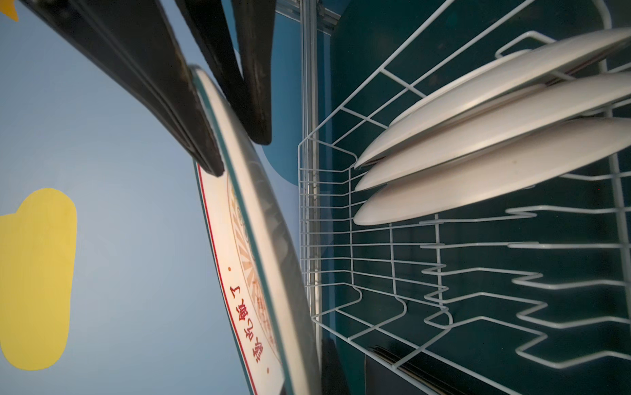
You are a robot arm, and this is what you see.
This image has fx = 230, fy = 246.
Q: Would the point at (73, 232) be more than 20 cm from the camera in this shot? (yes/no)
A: Yes
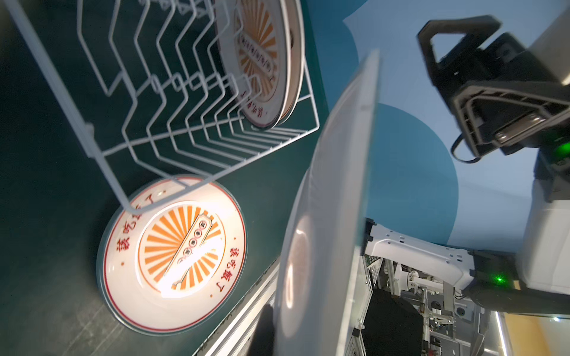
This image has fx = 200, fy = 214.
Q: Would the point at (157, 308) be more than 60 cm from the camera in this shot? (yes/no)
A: No
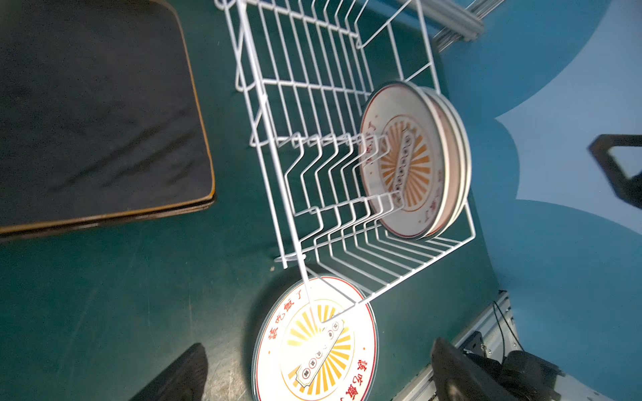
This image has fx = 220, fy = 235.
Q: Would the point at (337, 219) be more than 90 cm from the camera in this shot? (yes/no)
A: No
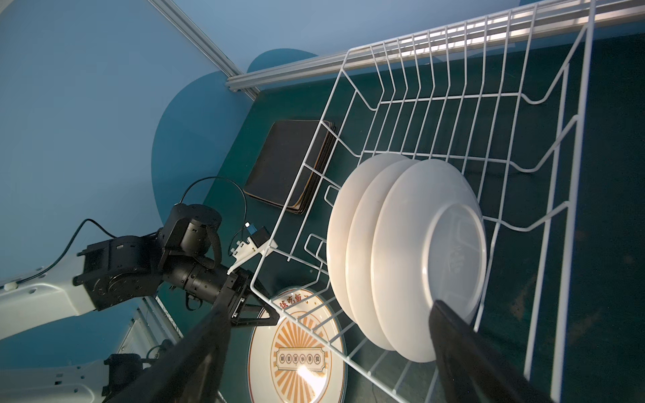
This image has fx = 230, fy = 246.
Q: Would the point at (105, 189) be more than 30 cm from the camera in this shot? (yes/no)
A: Yes
